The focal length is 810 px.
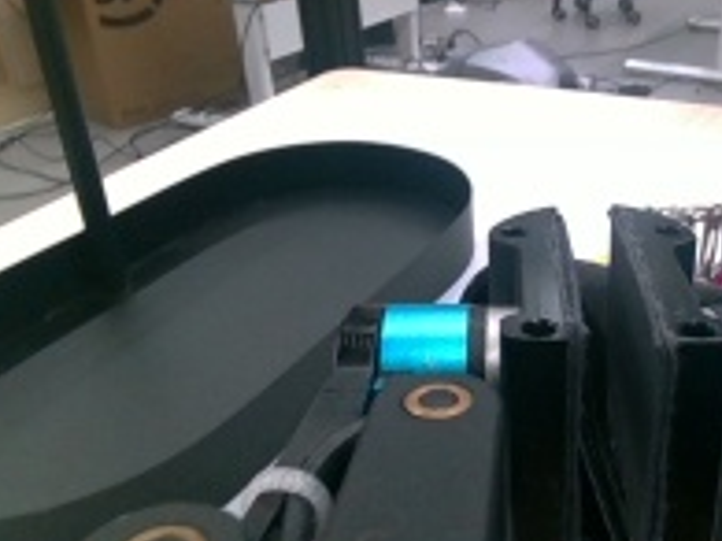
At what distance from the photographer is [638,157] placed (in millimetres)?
485

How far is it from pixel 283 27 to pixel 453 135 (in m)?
1.82

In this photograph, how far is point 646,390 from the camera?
8.3cm

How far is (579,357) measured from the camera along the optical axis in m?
0.08

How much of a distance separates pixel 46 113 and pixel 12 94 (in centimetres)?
11.5

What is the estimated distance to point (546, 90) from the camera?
2.022 ft

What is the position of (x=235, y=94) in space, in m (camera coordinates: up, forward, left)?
(0.578, 2.766, 0.396)

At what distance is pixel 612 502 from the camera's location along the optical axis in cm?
9.4

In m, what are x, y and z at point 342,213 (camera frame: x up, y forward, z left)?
(0.032, 0.458, 0.008)

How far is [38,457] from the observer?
30.8cm

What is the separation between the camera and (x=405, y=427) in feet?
0.23

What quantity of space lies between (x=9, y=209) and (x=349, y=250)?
6.502 ft

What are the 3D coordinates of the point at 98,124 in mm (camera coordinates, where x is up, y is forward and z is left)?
(452, 2675, 789)

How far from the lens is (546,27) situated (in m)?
3.29

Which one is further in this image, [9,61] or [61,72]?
[9,61]

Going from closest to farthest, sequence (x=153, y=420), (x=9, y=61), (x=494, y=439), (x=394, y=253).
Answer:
1. (x=494, y=439)
2. (x=153, y=420)
3. (x=394, y=253)
4. (x=9, y=61)

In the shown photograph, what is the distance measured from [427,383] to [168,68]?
2.68 metres

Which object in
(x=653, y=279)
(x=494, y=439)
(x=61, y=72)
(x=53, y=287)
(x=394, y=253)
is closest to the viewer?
(x=494, y=439)

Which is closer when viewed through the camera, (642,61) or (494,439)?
(494,439)

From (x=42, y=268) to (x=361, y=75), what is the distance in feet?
1.44

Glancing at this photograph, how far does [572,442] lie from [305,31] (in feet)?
4.79

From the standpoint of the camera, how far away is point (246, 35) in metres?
2.26

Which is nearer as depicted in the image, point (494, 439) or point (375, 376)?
point (494, 439)
